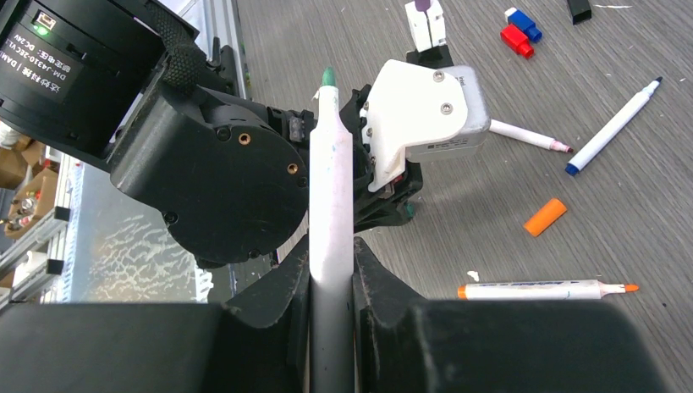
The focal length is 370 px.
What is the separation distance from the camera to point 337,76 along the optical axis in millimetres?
439

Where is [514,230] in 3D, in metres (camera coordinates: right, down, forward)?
(0.130, 0.027, 0.285)

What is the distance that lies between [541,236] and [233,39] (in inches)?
21.07

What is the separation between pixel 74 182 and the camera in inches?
30.46

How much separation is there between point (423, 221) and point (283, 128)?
0.545 feet

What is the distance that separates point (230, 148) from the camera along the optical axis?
125 mm

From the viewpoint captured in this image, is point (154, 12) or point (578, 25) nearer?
point (154, 12)

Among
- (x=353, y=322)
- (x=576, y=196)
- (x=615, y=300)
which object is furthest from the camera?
(x=576, y=196)

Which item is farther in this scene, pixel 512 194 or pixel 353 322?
pixel 512 194

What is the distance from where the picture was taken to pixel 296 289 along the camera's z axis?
0.296 ft

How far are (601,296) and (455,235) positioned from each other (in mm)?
107

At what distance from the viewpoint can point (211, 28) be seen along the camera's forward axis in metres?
0.637

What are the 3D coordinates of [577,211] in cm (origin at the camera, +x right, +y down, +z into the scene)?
(16.7, 1.1, 26.6)

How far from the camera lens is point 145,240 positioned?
1.823ft

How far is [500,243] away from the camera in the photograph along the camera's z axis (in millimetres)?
288

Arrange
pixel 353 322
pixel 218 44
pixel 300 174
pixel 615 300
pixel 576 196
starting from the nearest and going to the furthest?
1. pixel 353 322
2. pixel 300 174
3. pixel 615 300
4. pixel 576 196
5. pixel 218 44

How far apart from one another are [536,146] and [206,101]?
254 millimetres

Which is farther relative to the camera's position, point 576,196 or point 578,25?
point 578,25

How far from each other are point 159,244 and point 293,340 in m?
0.533

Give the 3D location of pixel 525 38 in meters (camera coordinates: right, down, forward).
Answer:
(0.152, -0.134, 0.312)

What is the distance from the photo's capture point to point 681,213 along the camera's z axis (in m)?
0.236

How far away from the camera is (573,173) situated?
0.888ft

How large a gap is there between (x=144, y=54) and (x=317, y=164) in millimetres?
113
